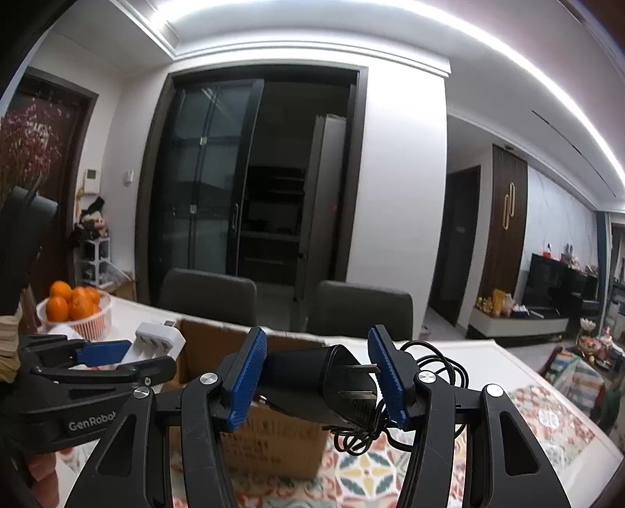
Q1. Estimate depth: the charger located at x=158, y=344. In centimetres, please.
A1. 15.1 centimetres or so.

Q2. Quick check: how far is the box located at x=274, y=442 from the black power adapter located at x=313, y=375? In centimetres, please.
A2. It comes to 18.1 centimetres.

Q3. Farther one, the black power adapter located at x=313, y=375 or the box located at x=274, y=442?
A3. It would be the box.

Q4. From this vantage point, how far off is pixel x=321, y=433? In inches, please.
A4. Pixel x=321, y=433 sits about 7.7 inches away.

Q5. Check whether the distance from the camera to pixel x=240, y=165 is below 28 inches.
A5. no

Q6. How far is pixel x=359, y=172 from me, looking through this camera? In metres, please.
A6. 1.346 metres from the camera.

